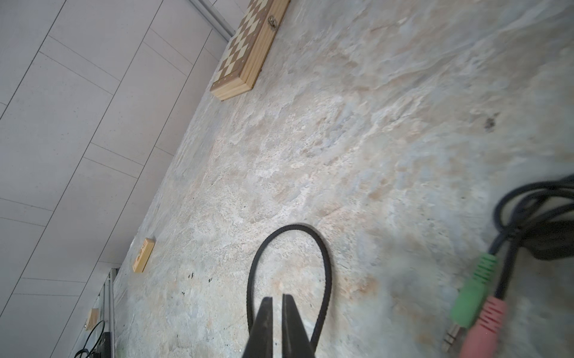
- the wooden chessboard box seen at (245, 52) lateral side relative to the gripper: Left.
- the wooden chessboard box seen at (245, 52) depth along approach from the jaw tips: 0.355 metres.
